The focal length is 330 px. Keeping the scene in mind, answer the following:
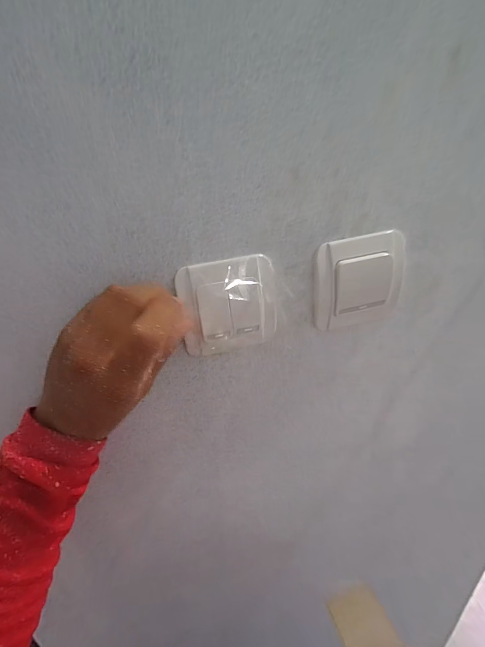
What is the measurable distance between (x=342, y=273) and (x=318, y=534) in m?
0.374

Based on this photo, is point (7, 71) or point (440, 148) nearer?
point (7, 71)

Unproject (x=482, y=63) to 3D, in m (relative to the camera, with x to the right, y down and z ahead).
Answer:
(0.167, -0.181, 0.259)

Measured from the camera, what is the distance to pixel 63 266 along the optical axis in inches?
8.93

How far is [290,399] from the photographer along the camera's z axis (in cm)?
32.9

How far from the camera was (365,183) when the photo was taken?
0.267m

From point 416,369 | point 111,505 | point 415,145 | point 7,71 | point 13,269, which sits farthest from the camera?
point 416,369

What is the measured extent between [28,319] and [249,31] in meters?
0.238

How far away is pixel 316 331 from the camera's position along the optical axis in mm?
307

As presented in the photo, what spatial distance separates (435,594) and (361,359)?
24.53 inches

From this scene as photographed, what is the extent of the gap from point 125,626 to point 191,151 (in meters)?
0.596

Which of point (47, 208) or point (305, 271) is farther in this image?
point (305, 271)

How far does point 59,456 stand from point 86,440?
20 mm

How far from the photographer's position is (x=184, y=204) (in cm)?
23.6

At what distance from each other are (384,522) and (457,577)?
11.78 inches

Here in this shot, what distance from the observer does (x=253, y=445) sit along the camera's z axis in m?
0.344

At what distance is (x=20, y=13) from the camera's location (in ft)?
0.578

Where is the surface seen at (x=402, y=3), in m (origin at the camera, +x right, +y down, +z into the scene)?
(0.100, -0.201, 0.231)

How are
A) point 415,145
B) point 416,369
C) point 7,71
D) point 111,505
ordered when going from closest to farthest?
1. point 7,71
2. point 415,145
3. point 111,505
4. point 416,369

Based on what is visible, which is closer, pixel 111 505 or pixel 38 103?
pixel 38 103

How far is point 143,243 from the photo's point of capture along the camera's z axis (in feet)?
0.777

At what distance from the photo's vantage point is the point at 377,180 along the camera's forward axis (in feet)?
0.885

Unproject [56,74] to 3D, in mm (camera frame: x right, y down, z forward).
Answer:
(-109, -142, 189)
